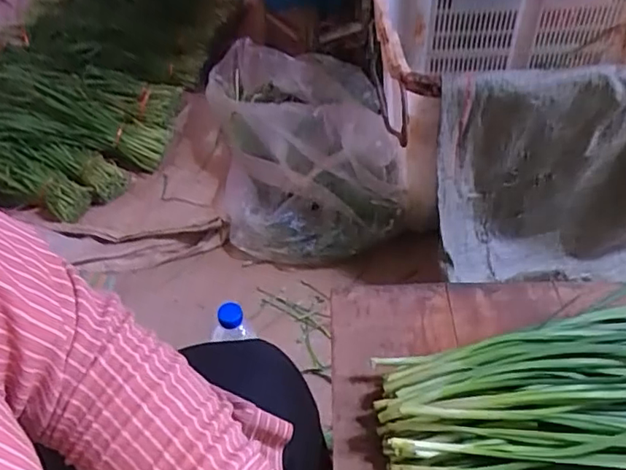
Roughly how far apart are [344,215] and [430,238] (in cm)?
16.8

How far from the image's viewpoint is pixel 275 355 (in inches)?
16.51

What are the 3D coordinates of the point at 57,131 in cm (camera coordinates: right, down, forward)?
(-53.8, -21.7, 119.8)

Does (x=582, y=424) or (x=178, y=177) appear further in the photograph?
(x=178, y=177)

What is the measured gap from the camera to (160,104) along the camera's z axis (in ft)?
4.212

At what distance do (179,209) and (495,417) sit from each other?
2.862 ft

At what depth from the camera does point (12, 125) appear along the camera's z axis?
1.182 meters

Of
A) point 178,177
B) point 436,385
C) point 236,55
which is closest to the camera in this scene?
point 436,385

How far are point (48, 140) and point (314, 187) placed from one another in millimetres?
577

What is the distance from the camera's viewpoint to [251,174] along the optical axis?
1206 millimetres

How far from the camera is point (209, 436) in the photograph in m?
0.316

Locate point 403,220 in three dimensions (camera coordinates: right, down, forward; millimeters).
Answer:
(179, -28, 1123)

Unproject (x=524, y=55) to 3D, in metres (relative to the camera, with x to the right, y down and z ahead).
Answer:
(0.480, -0.409, 1.294)

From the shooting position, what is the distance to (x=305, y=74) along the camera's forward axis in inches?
48.79

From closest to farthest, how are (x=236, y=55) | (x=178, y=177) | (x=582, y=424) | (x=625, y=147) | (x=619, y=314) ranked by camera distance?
(x=582, y=424)
(x=619, y=314)
(x=625, y=147)
(x=178, y=177)
(x=236, y=55)

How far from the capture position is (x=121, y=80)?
1335 millimetres

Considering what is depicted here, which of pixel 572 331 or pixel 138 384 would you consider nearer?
pixel 138 384

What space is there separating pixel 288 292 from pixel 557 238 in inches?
19.86

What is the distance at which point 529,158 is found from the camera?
0.904 m

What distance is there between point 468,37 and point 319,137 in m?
0.457

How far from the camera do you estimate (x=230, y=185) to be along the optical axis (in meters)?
1.168

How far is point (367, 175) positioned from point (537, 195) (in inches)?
11.53

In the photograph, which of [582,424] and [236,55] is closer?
[582,424]
